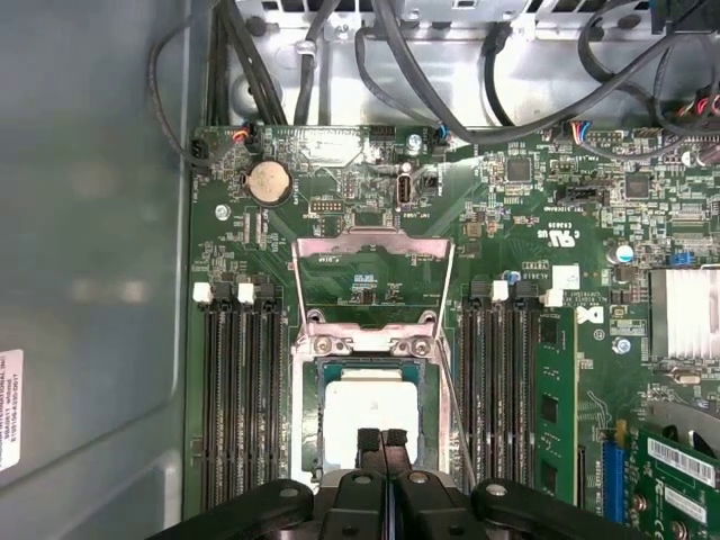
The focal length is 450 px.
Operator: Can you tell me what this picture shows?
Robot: A black robot gripper is positioned over the processor socket of a green computer motherboard inside an open metal case.
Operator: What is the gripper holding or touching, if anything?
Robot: Possibly the processor; contact is unclear
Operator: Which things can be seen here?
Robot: There is a green motherboard, a processor in an open socket, memory slots, a memory module, a coin cell battery, a silver heatsink, black cables, a grey metal case and a black gripper.
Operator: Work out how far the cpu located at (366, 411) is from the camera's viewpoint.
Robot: 206 mm
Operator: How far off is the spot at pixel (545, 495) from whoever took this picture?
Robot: 102 mm
